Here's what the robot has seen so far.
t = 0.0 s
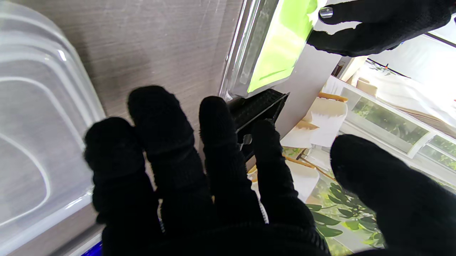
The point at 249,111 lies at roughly 29.3 cm from the camera.
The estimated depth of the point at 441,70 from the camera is 301.0 cm.
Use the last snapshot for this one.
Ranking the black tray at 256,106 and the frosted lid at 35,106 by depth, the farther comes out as the black tray.
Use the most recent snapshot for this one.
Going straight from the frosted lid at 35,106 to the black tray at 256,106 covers 24.8 cm.
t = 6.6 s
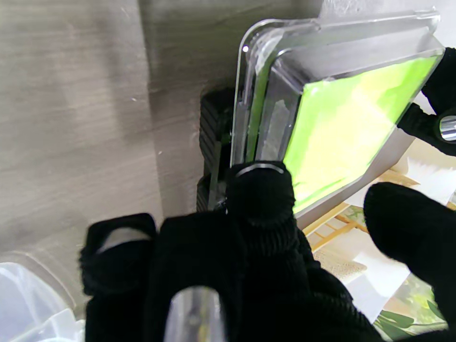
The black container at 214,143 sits 16.7 cm from the camera.
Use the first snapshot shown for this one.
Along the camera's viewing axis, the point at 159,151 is 5.9 cm out.
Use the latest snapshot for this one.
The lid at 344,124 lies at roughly 14.5 cm from the camera.
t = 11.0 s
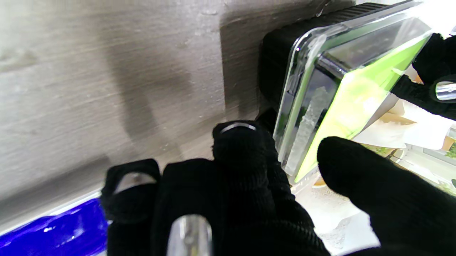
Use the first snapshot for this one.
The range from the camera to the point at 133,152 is 6.0 cm.
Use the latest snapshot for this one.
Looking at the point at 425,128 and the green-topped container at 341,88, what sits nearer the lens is the green-topped container at 341,88.
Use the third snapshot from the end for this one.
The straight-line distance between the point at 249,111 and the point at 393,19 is 19.5 cm.
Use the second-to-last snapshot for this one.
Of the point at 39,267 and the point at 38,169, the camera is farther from the point at 39,267.
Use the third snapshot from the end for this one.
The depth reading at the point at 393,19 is 20.7 cm.
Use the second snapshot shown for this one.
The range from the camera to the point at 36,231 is 16.1 cm.
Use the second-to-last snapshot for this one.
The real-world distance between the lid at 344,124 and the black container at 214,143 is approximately 8.0 cm.
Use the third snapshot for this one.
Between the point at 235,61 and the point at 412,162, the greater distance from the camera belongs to the point at 412,162.
